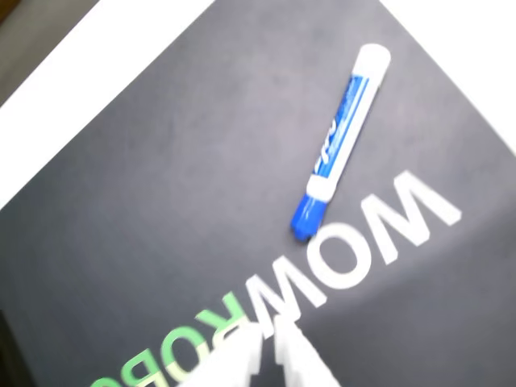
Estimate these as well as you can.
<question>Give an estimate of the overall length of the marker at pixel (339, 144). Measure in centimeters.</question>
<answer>12.4</answer>
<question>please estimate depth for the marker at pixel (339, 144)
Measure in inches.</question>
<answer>6.5</answer>
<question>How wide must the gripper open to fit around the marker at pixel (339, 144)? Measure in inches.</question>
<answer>0.6</answer>
